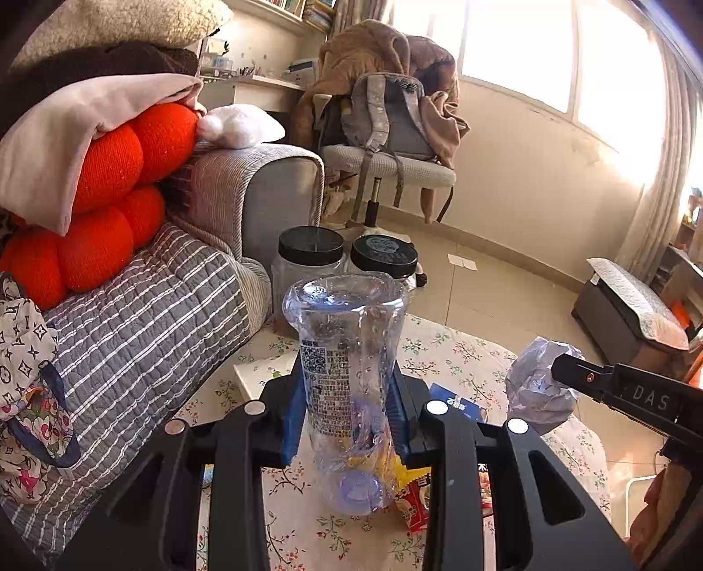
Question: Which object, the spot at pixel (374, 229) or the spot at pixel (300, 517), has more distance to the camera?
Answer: The spot at pixel (374, 229) is more distant.

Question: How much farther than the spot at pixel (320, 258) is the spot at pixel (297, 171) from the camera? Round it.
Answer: Looks like 5 centimetres.

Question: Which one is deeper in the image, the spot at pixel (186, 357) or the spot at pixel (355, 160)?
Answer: The farther one is the spot at pixel (355, 160).

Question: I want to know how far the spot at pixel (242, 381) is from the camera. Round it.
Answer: I'd estimate 27 centimetres.

